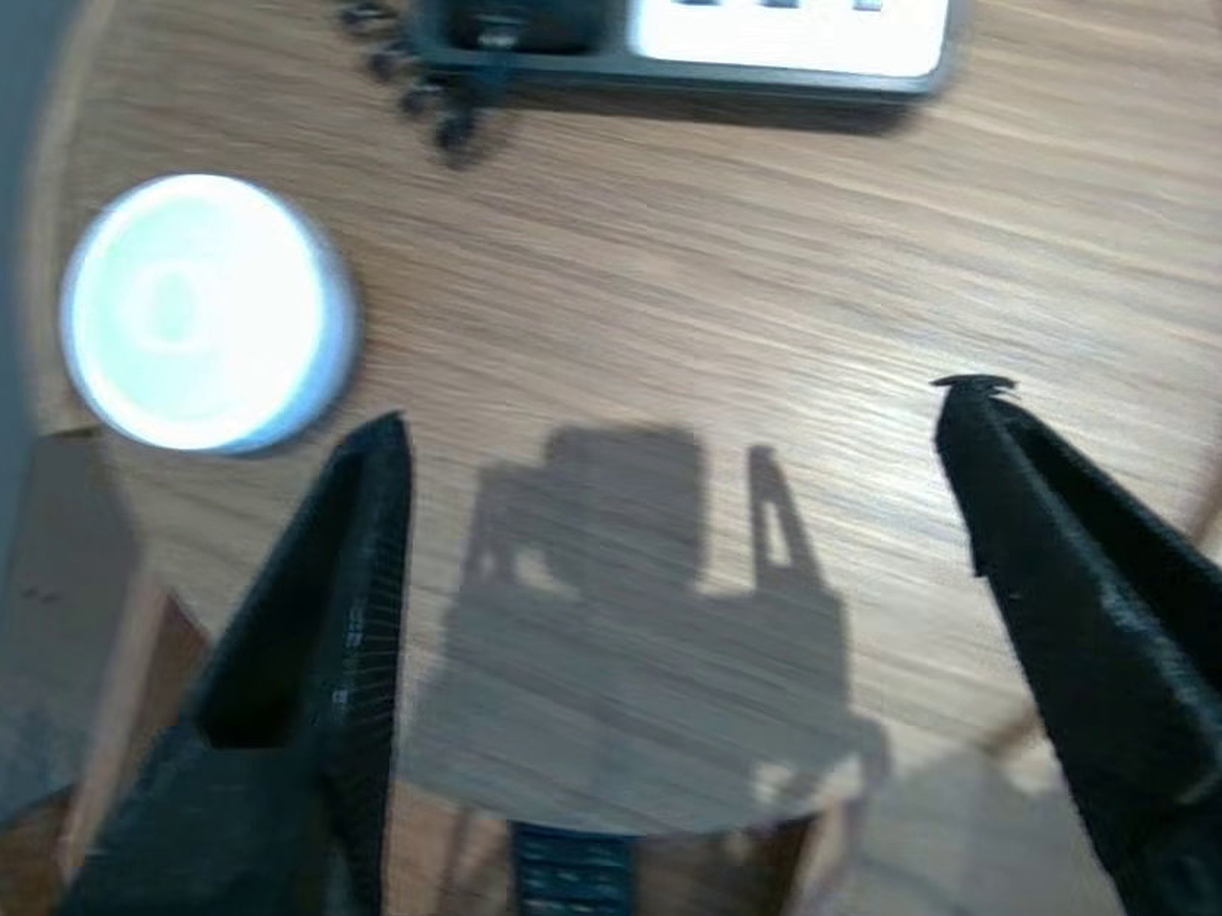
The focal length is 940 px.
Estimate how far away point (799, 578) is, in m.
0.290
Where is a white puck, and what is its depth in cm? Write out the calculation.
Pixel: (202, 310)
Edges: (200, 452), (219, 174)
Size in pixels = sqrt((219 - 200)**2 + (452 - 174)**2) = 279 px
True size ~ 8.2 cm
Distance = focal length * true size / size in pixels = 940 * 8.2 / 279 = 27.6 cm
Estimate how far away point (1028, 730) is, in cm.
26.5
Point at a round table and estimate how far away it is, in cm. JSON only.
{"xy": [741, 248], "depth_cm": 29.7}
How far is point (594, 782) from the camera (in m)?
0.295
